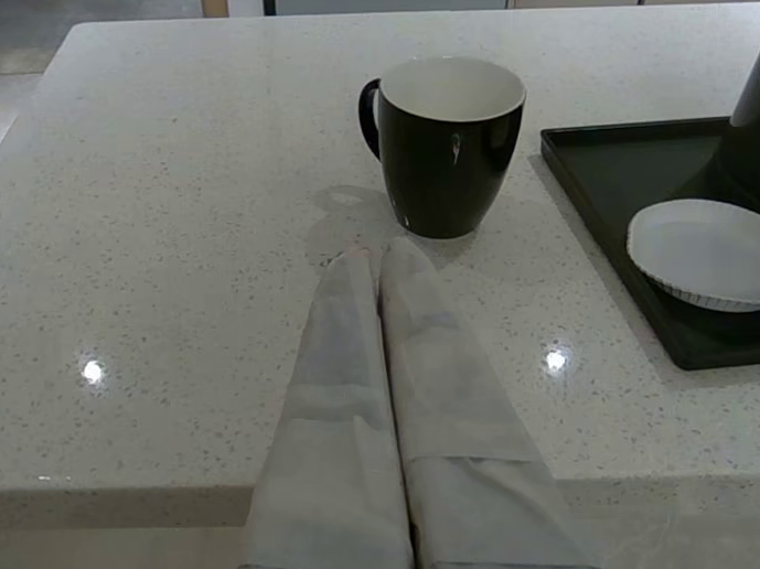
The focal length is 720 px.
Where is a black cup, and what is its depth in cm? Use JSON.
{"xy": [443, 132], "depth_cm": 41.4}
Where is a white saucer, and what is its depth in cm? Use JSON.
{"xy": [718, 254], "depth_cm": 45.2}
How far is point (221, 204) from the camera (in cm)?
52.0
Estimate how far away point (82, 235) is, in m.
0.494
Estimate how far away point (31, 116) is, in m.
0.621
